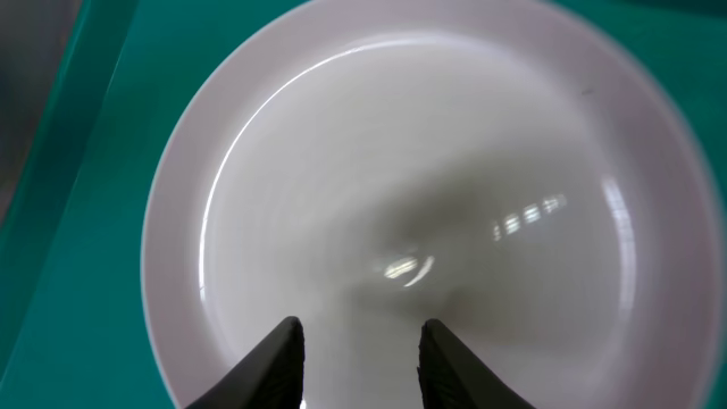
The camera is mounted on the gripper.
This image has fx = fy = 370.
Give the fingertip-relative position of the white bowl at [429, 165], gripper frame.
(a) right: 26 mm; down: 26 mm; forward: 62 mm
(b) left: 26 mm; down: 26 mm; forward: 62 mm
(c) left: 26 mm; up: 26 mm; forward: 62 mm
(d) right: 26 mm; up: 26 mm; forward: 62 mm
d
Give the fingertip-relative position of the teal tray at [150, 46], gripper frame.
(a) left: 107 mm; up: 67 mm; forward: 129 mm
(b) right: 107 mm; down: 67 mm; forward: 129 mm
(c) left: 107 mm; down: 67 mm; forward: 129 mm
(d) right: 107 mm; up: 67 mm; forward: 129 mm
a
